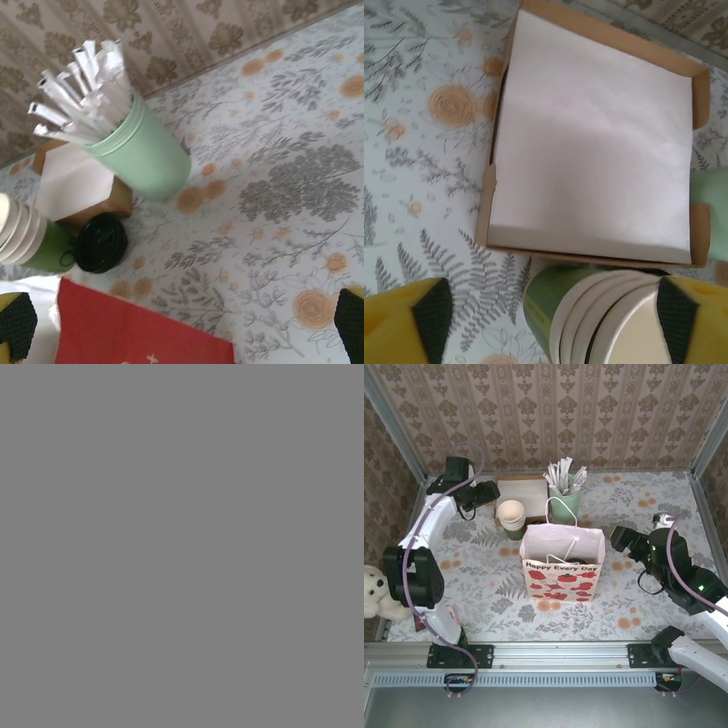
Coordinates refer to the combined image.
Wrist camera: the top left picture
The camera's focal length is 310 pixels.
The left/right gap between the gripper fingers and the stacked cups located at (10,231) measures 22 centimetres left.
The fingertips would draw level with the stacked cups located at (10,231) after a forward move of 27 centimetres.
